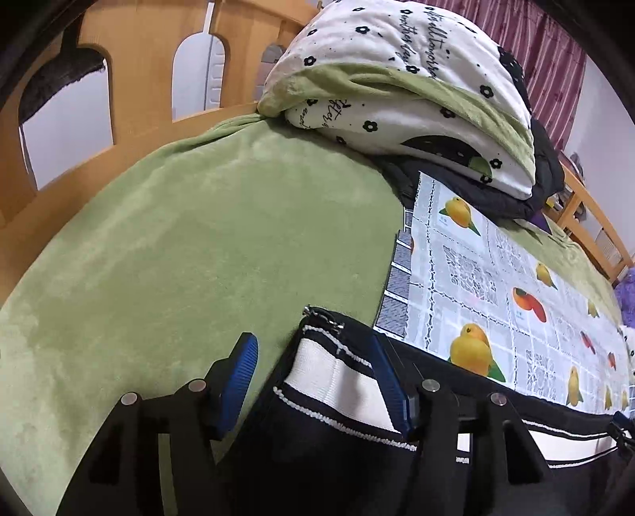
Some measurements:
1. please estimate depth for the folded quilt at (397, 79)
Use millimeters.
286 millimeters
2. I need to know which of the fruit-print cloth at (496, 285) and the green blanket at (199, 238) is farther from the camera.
the fruit-print cloth
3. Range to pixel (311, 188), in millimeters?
309 millimeters
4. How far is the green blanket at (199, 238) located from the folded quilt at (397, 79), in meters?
0.383 meters
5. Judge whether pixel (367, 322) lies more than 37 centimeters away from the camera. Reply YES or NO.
NO
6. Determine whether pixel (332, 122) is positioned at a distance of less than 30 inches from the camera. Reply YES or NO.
YES
